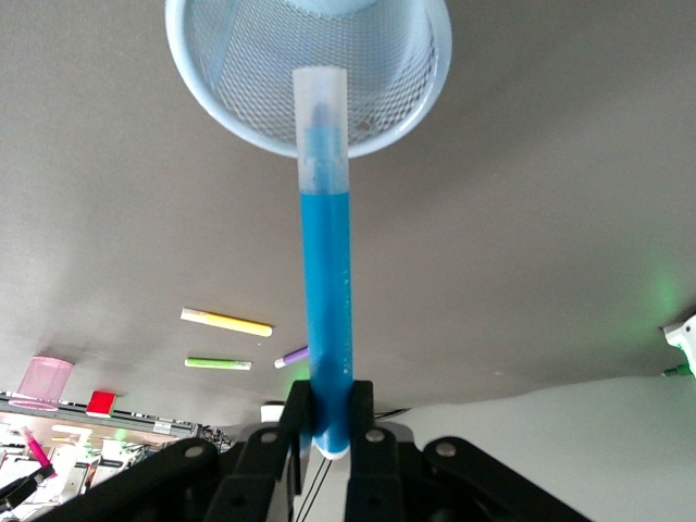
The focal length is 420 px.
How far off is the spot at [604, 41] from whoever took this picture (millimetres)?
223 mm
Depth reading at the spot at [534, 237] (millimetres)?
387 mm
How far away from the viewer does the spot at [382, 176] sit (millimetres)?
330 mm
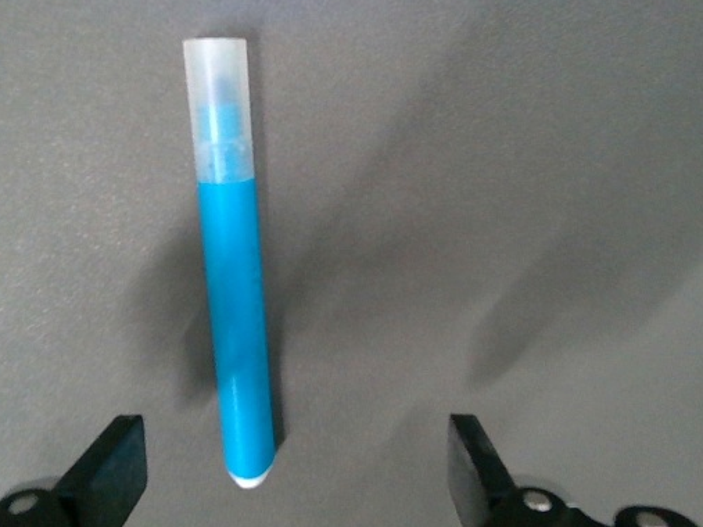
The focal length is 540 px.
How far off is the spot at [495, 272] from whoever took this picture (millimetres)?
166 mm
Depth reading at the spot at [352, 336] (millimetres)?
167 mm
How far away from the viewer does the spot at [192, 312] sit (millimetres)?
157 mm
